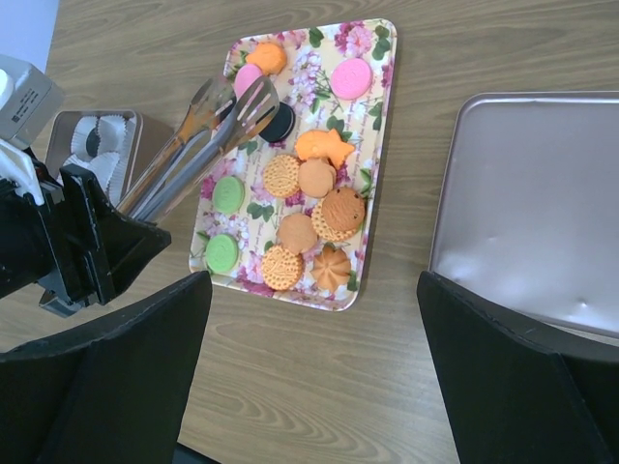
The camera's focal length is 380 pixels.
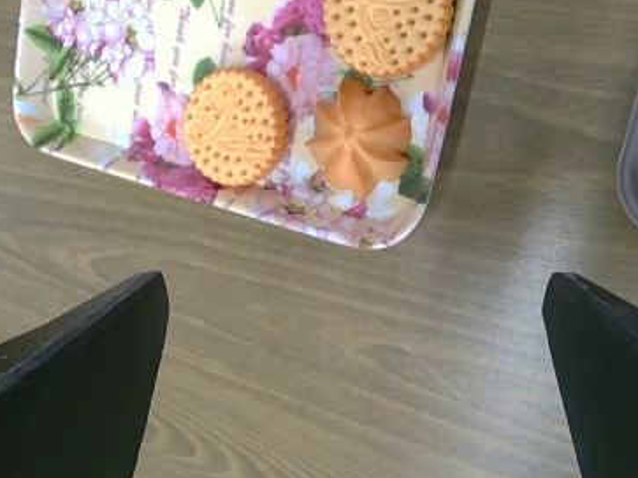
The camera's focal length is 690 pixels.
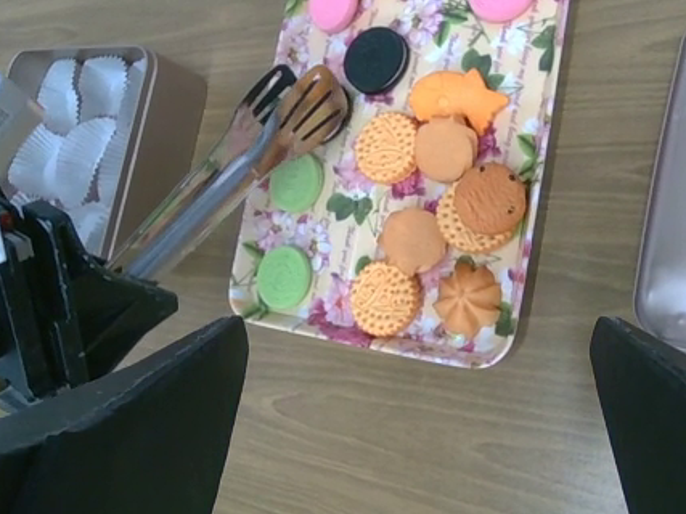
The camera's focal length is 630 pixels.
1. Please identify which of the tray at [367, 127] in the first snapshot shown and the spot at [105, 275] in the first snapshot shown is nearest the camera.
That's the spot at [105, 275] in the first snapshot shown.
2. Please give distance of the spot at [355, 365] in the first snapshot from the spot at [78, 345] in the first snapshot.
Best guess: 31.8 centimeters.
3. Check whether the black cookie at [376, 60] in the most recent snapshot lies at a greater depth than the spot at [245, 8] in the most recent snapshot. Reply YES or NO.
NO.
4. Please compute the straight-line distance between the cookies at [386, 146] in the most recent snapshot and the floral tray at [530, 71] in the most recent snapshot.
approx 10.1 centimeters
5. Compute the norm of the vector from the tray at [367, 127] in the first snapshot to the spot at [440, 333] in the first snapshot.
29.4 centimeters or so.
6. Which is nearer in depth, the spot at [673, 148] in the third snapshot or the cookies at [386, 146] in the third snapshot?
the spot at [673, 148] in the third snapshot
